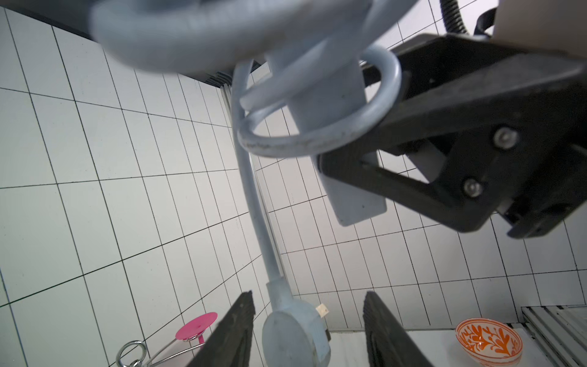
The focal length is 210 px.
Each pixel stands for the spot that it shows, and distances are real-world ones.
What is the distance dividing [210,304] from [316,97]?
2.065ft

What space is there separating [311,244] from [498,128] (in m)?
0.715

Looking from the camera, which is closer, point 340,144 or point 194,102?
point 340,144

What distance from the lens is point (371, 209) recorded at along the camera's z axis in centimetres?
11.1

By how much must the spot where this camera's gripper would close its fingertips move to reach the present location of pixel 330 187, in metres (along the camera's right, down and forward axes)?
(0.013, -0.049, 0.003)

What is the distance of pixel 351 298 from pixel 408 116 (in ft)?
2.517

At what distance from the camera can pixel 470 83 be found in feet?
0.240

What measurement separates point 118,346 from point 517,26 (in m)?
0.622

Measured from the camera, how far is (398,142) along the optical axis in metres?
0.077

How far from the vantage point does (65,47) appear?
1.372 ft

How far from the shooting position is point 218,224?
63.4cm

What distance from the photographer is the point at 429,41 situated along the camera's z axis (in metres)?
0.114

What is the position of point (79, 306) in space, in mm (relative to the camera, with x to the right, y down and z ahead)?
(-377, 191, 345)

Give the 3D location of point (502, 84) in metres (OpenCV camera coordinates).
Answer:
(0.065, -0.031, 0.067)

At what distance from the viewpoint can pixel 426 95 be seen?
0.251 ft

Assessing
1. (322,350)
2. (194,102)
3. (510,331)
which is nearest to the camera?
(322,350)

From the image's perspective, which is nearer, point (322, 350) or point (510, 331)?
point (322, 350)

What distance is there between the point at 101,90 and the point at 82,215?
26.5 centimetres

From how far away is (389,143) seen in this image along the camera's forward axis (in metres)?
0.077

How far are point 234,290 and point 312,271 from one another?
0.278 meters

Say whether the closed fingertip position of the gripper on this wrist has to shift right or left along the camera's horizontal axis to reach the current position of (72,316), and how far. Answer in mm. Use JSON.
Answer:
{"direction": "left", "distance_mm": 378}

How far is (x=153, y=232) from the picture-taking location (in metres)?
0.474

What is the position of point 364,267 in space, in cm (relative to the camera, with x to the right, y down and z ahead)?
(20.2, 25.9, 68.7)

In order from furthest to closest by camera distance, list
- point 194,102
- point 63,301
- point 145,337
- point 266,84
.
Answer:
1. point 194,102
2. point 145,337
3. point 63,301
4. point 266,84

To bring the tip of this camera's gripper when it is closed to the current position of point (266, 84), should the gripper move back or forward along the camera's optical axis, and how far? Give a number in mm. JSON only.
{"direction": "back", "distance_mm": 27}

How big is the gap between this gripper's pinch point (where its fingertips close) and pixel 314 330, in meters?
0.014
